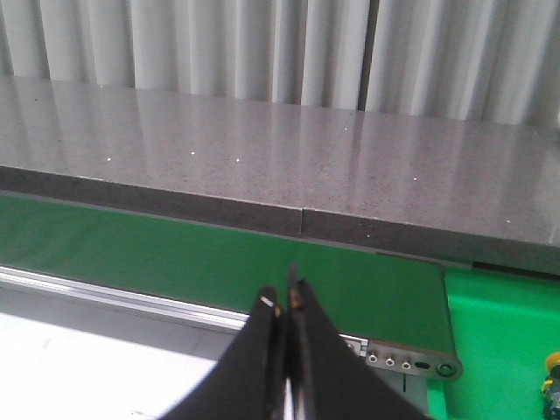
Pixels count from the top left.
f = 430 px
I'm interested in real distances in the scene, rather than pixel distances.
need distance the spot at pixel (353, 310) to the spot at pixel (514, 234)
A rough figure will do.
25 cm
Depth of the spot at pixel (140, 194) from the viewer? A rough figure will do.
64 cm
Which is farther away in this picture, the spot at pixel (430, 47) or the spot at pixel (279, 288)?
the spot at pixel (430, 47)
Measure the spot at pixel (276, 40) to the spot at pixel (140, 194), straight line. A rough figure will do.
68 cm
